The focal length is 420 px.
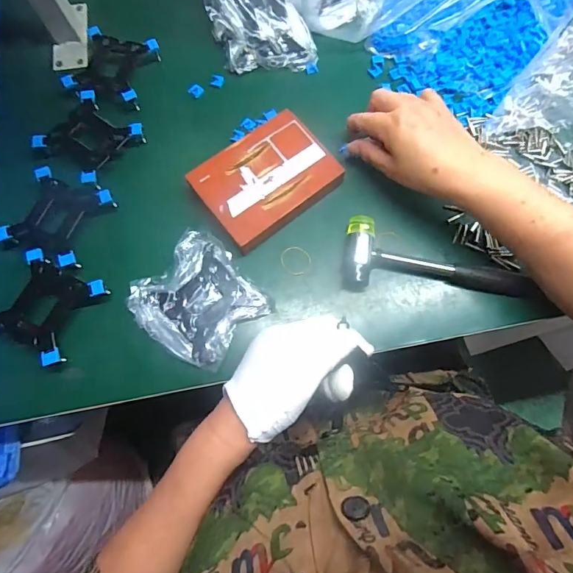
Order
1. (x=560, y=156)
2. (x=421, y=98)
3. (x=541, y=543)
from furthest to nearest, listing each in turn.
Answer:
1. (x=560, y=156)
2. (x=421, y=98)
3. (x=541, y=543)

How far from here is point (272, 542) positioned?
0.861 feet

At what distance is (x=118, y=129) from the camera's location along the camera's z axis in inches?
18.43

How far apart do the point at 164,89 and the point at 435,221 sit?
35.4 cm

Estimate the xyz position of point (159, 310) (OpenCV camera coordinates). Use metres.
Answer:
(-0.126, 0.023, 0.426)

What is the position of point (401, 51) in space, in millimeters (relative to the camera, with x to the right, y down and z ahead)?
(145, -294, 491)

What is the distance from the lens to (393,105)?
39.6cm

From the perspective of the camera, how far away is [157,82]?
1.607ft

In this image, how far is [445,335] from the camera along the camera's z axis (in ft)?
1.379

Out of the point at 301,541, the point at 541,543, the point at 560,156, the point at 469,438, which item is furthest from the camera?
the point at 560,156

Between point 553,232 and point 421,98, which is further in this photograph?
point 421,98

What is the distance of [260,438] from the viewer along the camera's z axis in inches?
12.91

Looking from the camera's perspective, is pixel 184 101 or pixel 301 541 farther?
pixel 184 101

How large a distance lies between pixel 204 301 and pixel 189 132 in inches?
8.37

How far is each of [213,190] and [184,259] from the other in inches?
3.07

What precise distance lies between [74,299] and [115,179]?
13.6 cm

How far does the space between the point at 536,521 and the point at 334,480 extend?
0.394 feet

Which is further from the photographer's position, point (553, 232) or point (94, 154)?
point (94, 154)

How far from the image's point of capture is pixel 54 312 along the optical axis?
1.388ft

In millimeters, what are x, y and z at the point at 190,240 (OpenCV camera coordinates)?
(-100, -50, 438)

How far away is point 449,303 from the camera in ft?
1.396

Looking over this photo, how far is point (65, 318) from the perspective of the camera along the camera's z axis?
0.429 meters
